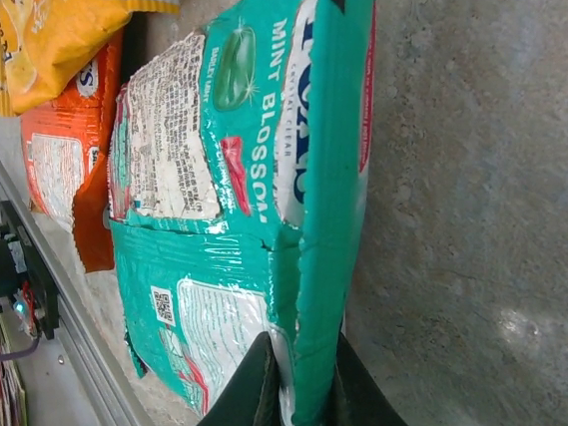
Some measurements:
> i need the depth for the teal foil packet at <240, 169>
0.079 m, roughly.
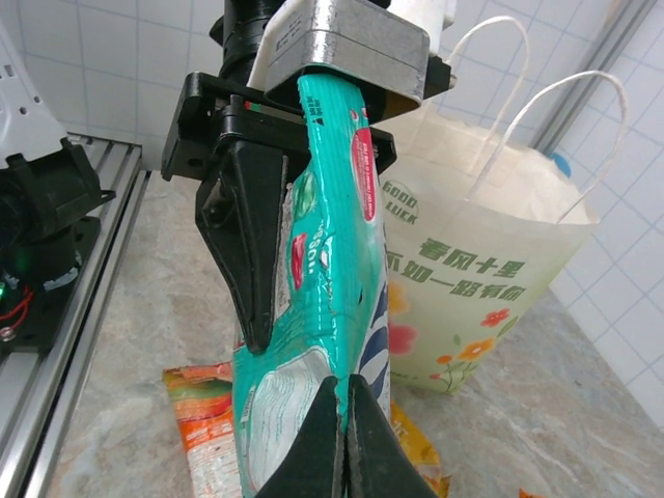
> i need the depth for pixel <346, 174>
0.109 m, roughly.
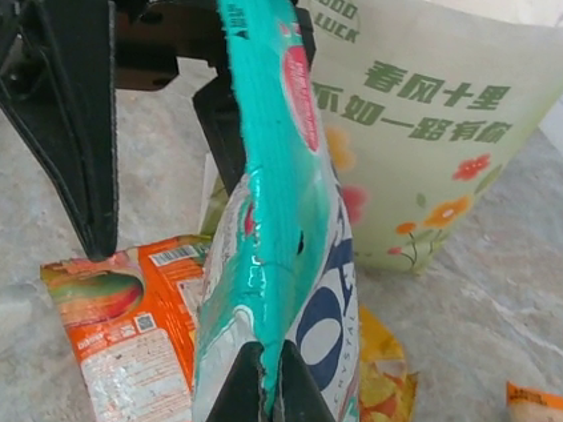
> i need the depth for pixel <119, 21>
0.174 m, roughly.
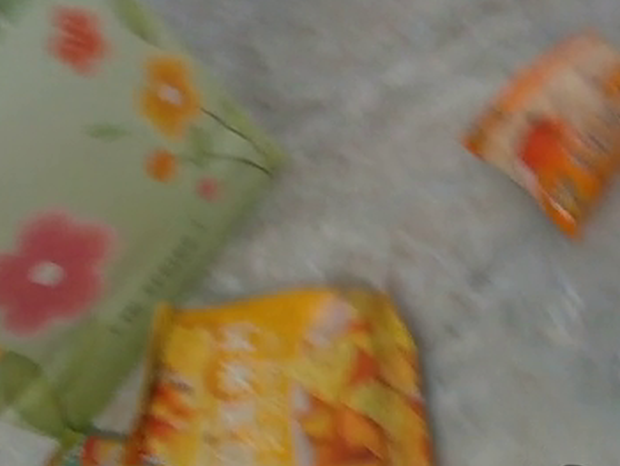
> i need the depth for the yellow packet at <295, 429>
0.290 m, roughly.
